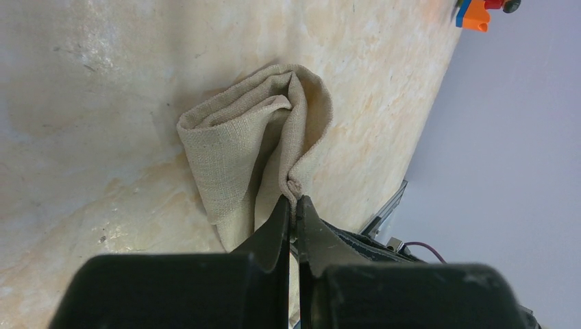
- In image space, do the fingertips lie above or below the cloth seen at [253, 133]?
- below
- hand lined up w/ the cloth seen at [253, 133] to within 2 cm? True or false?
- false
